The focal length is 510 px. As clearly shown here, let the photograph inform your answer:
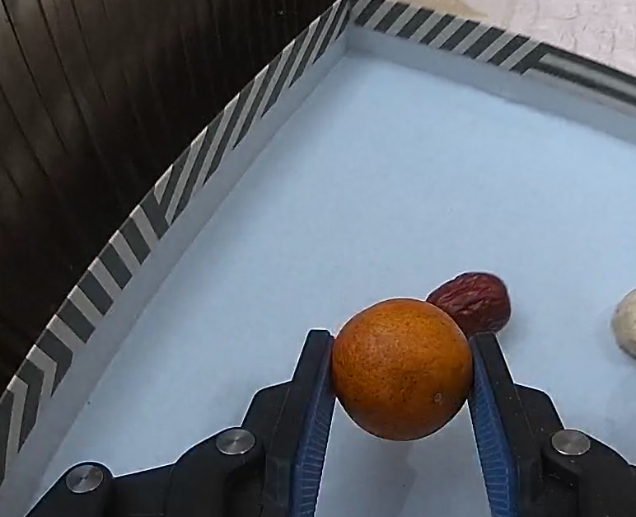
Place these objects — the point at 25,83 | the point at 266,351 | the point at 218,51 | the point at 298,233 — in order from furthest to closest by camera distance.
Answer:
1. the point at 218,51
2. the point at 25,83
3. the point at 298,233
4. the point at 266,351

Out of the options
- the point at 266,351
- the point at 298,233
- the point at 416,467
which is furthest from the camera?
the point at 298,233

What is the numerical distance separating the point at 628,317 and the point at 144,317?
0.165 m

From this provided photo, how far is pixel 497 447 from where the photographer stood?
3.16 inches

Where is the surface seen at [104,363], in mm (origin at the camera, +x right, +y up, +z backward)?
(-74, -36, -162)

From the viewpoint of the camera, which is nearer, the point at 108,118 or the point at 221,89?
the point at 108,118

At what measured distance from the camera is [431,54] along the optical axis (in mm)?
231

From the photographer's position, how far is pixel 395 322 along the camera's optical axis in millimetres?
104

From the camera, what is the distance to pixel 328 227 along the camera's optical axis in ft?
0.619

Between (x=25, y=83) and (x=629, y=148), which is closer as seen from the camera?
(x=629, y=148)

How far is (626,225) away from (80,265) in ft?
1.120

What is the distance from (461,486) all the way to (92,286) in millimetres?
126

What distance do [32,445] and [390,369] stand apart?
0.407ft

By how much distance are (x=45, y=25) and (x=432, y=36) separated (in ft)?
0.712

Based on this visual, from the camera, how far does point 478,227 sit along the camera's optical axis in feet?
0.606

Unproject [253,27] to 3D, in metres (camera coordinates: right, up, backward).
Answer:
(-0.065, 0.210, -0.434)

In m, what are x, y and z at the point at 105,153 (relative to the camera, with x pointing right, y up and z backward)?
(-0.152, 0.071, -0.332)

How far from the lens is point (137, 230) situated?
0.161 meters

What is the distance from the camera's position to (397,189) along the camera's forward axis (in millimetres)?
197

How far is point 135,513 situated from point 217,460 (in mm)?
17

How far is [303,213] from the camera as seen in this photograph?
0.193m

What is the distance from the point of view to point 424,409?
0.326 ft
